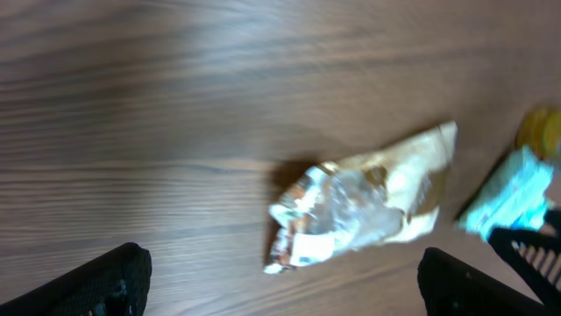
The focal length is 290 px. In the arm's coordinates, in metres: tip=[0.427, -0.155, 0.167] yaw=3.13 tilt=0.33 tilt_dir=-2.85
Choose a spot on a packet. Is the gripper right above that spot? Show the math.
Packet: at (361, 202)
Spot straight below the gripper: (220, 129)
Gap right in the picture ≈ 0.129 m
Gap up in the picture ≈ -0.074 m
Picture right, in the arm's axes = (cos(yaw), sin(yaw)) = (cos(3.13), sin(3.13)) = (-1.000, 0.012)
Picture up, in the arm's axes = (-sin(yaw), cos(yaw)) = (-0.012, -1.000)
Move = gap right * picture right + gap up * picture up = 0.129 * (-1.000, 0.012) + (-0.074) * (-0.012, -1.000) = (-0.128, 0.076) m
New position = tip + move = (0.427, -0.155) + (-0.128, 0.076) = (0.299, -0.079) m
Distance to move = sqrt((-0.128)^2 + 0.076^2) = 0.149 m
Lined up (within 0.02 m)? 0.149 >= 0.02, so no
